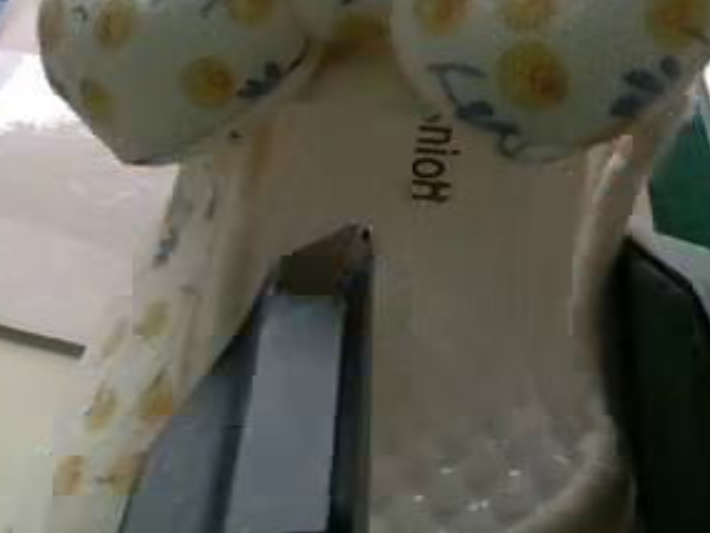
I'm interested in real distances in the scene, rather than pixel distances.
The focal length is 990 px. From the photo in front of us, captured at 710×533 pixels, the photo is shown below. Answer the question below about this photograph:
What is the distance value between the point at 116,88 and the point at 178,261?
0.080 feet

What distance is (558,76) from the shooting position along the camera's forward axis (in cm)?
7.6

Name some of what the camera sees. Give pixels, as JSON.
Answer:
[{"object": "shoe", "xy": [416, 91]}]

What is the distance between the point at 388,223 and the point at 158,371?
3.1 centimetres

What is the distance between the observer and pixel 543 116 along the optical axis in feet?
0.26

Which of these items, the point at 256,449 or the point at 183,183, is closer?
the point at 256,449

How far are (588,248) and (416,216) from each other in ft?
0.06

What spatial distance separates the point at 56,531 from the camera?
107mm

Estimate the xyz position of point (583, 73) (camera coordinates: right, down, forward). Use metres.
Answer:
(0.018, -0.015, 0.075)

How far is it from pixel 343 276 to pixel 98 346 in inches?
1.97

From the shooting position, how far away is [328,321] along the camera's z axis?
7.9cm

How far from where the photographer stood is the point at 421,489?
90 mm

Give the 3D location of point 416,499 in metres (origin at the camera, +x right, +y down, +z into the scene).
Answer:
(0.006, 0.021, 0.089)

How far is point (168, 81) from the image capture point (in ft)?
0.32

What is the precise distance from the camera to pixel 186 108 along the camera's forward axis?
3.88 inches

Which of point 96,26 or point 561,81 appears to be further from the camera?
point 96,26

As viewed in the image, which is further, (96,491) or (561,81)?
(96,491)

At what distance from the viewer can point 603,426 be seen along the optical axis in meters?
0.09
